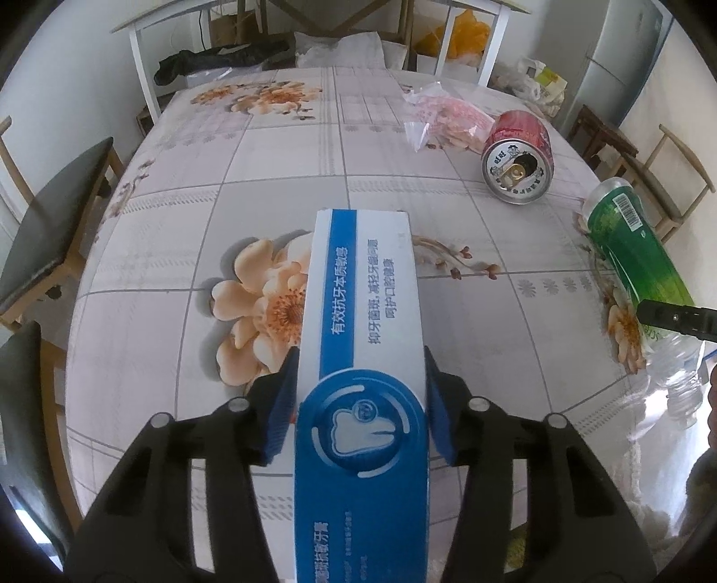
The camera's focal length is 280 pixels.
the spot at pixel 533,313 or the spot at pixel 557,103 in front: The spot at pixel 533,313.
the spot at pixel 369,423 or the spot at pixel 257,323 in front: The spot at pixel 369,423.
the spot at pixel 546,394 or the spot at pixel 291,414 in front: The spot at pixel 291,414.
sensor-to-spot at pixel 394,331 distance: 0.103 metres.
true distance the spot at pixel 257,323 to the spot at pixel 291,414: 0.062 metres.
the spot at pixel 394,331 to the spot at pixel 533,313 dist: 0.109 metres.
